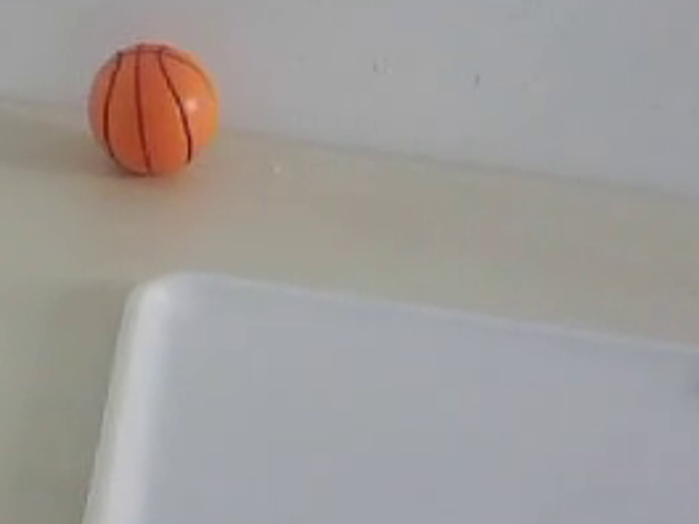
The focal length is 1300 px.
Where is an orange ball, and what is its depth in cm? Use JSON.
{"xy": [152, 99], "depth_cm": 58.6}
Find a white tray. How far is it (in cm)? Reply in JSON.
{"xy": [517, 498], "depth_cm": 44.8}
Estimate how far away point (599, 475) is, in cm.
46.6
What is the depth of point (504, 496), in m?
0.447
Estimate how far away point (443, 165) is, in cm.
68.1
